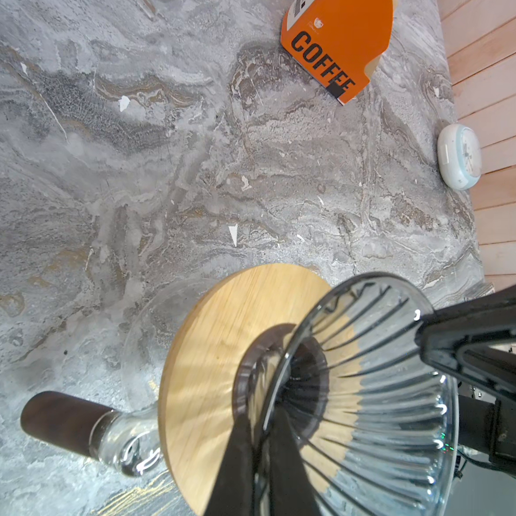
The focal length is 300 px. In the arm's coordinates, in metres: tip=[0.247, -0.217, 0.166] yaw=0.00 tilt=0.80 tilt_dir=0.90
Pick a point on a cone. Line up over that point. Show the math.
Cone: pixel (373, 399)
Spot straight below the gripper: (204, 396)
Error right in the picture ≈ 0.078 m
Error up in the picture ≈ -0.008 m
Picture right, in the arm's axes = (cos(yaw), sin(yaw)) = (cos(0.00), sin(0.00)) = (1.000, 0.000)
Picture up, in the arm's axes = (-sin(yaw), cos(yaw)) = (0.000, 1.000)
Move = error right · picture right + error up · picture up = 0.078 · (1.000, 0.000) + (-0.008) · (0.000, 1.000) = (0.078, -0.008) m
Target = tip + move = (0.247, -0.217) + (0.078, -0.008) = (0.325, -0.225) m
Distance to move = √(0.078² + (-0.008)²) = 0.078 m
Lined up already (within 0.02 m)? 0.078 ≥ 0.02, so no
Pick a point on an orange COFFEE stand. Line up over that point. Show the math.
Orange COFFEE stand: pixel (341, 40)
Spot straight below the gripper: (204, 396)
Error right in the picture ≈ 0.171 m
Error up in the picture ≈ 0.290 m
Picture right, in the arm's axes = (cos(yaw), sin(yaw)) = (cos(0.00), sin(0.00)) = (1.000, 0.000)
Picture up, in the arm's axes = (-sin(yaw), cos(yaw)) = (0.000, 1.000)
Move = error right · picture right + error up · picture up = 0.171 · (1.000, 0.000) + 0.290 · (0.000, 1.000) = (0.171, 0.290) m
Target = tip + move = (0.247, -0.217) + (0.171, 0.290) = (0.418, 0.073) m
Distance to move = √(0.171² + 0.290²) = 0.337 m
Lined up already (within 0.02 m)? 0.337 ≥ 0.02, so no
